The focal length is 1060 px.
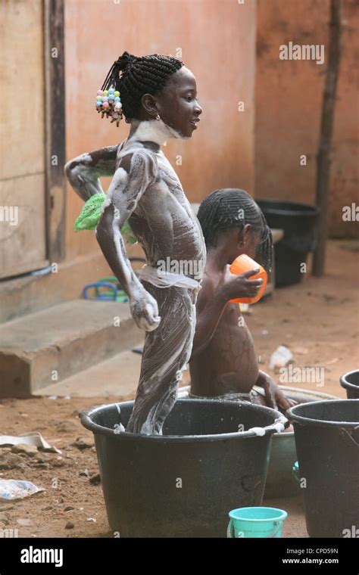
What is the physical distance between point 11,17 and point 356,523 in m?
4.78

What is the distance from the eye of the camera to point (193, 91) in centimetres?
426

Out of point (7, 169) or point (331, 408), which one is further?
point (7, 169)

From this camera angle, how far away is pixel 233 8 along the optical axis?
38.5ft

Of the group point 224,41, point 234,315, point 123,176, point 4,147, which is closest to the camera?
point 123,176

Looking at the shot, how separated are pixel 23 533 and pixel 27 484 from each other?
633 mm

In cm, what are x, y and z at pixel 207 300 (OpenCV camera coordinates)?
(13, 6, 482)

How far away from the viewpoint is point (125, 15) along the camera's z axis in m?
9.33

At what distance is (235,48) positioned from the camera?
11891 mm

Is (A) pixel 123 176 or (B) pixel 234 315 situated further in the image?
(B) pixel 234 315

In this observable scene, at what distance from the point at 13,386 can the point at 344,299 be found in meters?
4.53

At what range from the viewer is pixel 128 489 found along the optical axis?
4355mm

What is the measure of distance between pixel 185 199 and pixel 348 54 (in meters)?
10.0

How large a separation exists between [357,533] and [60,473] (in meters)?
1.83

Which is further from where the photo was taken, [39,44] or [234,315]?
[39,44]

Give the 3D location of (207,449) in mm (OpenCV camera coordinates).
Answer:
(114, 650, 4242)

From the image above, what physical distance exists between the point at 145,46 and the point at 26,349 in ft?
12.6

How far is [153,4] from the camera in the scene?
988 cm

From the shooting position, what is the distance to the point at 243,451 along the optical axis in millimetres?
4324

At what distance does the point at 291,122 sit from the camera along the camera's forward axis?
14.0 m

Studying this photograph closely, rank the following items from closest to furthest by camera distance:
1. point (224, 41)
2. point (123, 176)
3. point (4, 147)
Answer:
1. point (123, 176)
2. point (4, 147)
3. point (224, 41)

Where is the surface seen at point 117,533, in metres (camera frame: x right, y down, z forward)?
(-0.26, 1.04, 4.48)

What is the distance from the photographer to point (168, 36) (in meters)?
10.2
